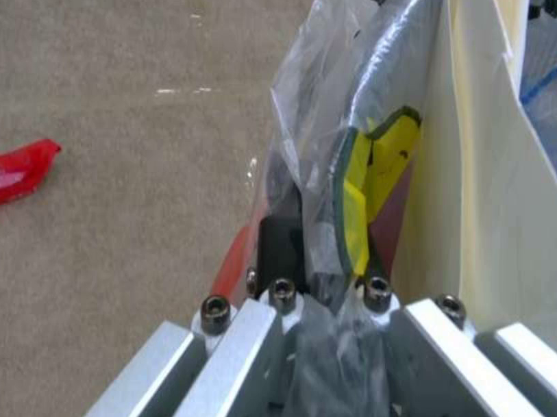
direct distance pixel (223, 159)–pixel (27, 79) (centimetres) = 33.2
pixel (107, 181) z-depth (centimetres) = 51.7
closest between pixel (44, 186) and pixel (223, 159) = pixel (44, 186)
